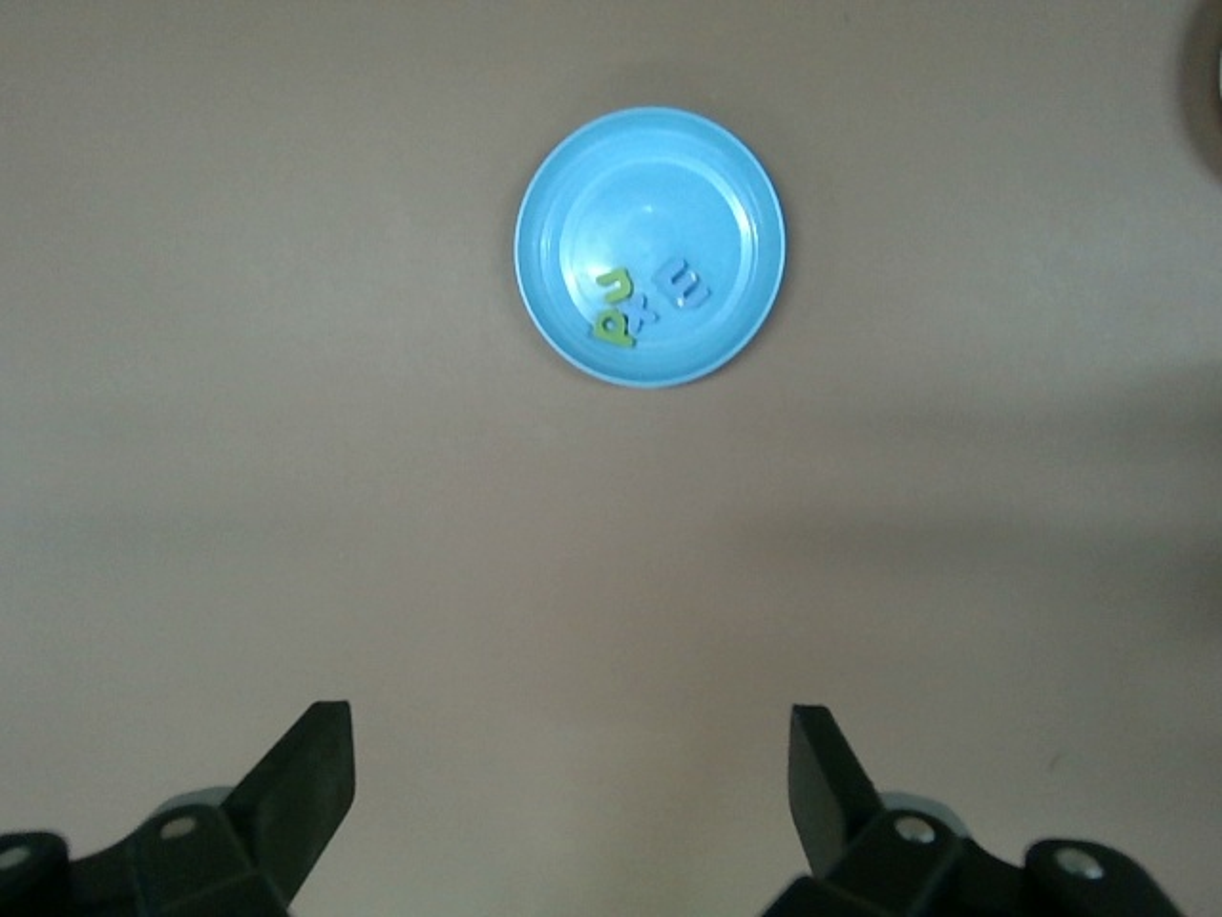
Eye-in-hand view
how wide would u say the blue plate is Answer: Around 19.7 cm across.
